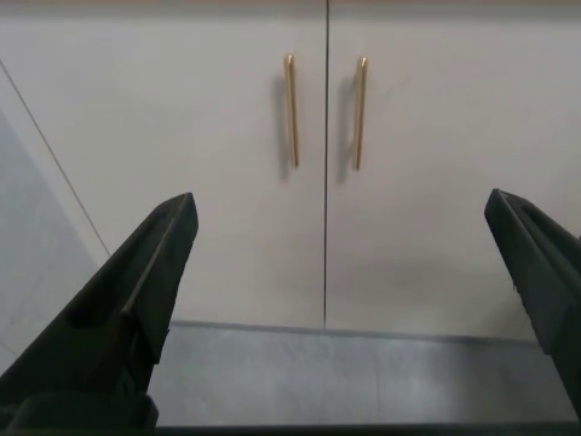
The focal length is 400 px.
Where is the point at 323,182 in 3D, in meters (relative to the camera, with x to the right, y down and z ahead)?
(0.048, -0.051, 0.554)

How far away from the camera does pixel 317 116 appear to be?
48.3 centimetres

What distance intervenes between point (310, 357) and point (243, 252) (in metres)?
0.350

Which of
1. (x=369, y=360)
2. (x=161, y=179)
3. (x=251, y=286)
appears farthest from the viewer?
(x=369, y=360)

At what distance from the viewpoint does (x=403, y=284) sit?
69.7cm

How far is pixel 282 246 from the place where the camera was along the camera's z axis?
65.4 centimetres

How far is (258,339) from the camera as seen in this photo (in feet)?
2.994

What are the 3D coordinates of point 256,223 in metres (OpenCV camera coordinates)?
(-0.054, 0.008, 0.624)

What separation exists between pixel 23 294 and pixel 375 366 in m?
0.678

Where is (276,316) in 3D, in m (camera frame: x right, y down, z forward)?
(-0.028, 0.202, 0.801)

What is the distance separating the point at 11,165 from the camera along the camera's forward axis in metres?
0.551

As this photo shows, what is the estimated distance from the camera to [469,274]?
66.3 cm

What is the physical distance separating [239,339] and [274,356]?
94 millimetres

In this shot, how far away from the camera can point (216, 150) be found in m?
0.535

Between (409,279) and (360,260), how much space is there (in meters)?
0.103

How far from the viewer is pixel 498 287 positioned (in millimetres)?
681

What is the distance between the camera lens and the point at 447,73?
42.7 cm

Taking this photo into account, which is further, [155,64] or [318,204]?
[318,204]

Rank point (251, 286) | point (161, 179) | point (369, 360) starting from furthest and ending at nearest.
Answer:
point (369, 360), point (251, 286), point (161, 179)

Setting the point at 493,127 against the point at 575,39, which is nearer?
the point at 575,39

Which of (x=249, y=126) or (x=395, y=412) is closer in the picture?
(x=249, y=126)

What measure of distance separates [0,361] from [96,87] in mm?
397

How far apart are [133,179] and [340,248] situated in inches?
13.29
